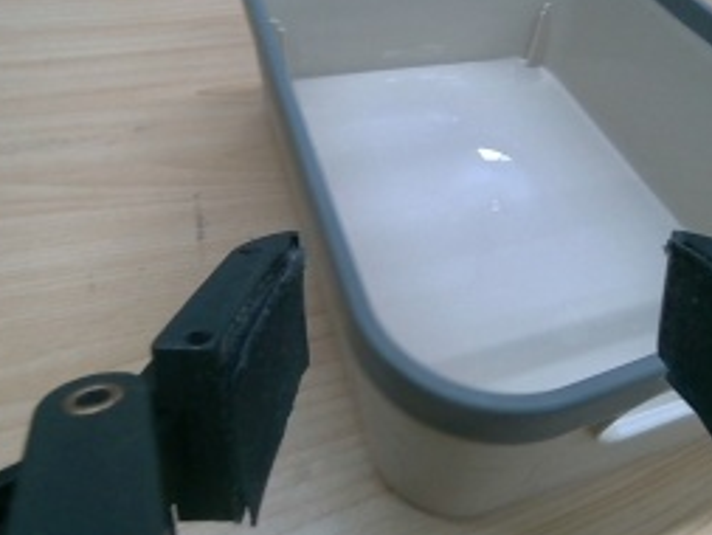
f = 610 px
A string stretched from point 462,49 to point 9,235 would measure 0.253 meters.
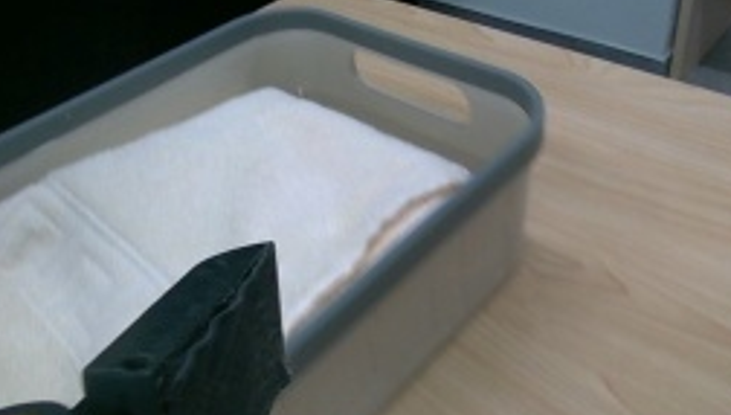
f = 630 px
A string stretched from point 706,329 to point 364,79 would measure 0.216 meters.
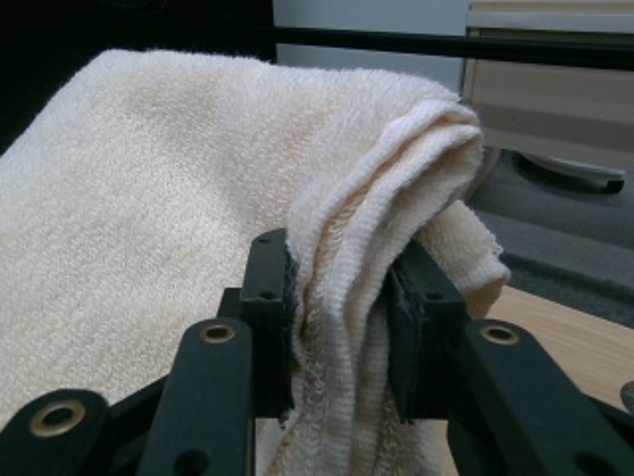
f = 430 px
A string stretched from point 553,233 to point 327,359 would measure 1.622 meters.
